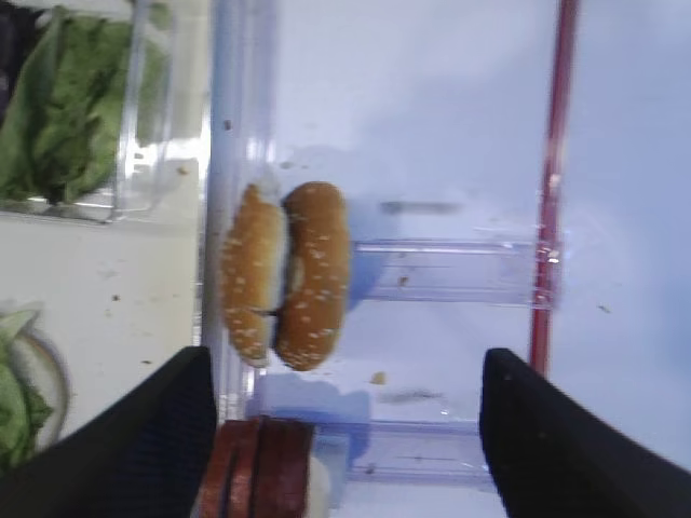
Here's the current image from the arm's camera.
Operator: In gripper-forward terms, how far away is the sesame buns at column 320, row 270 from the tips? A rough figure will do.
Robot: ~10 centimeters
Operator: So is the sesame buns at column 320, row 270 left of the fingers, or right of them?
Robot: Left
